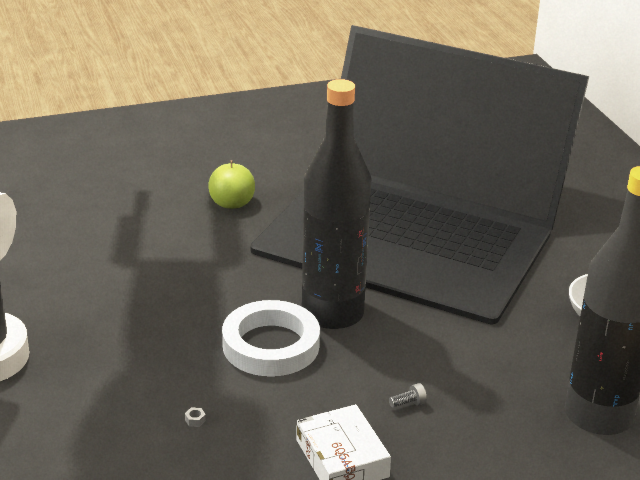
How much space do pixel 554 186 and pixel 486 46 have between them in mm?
2756

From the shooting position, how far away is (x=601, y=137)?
1882 mm

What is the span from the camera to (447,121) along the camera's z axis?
167.6cm

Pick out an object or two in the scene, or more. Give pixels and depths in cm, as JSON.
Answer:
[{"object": "laptop", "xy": [450, 170], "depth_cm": 168.3}, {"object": "bottle", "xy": [336, 218], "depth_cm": 138.1}]

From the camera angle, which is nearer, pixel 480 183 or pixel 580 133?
pixel 480 183

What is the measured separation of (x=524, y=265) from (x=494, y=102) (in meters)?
0.232

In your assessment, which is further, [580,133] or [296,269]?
[580,133]

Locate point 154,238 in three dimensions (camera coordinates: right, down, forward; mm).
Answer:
(-217, -2, 1619)

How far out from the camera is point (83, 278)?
5.052 ft

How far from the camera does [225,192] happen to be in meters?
1.650

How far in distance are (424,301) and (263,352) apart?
0.230 m

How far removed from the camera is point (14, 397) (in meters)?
1.349

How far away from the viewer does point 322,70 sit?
13.494 feet

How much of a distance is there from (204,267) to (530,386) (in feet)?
1.452

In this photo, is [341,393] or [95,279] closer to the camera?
[341,393]

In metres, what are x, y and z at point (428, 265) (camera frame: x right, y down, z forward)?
(0.137, 0.032, 1.561)

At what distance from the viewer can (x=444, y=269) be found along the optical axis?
5.100 feet

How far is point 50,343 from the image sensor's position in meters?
1.430
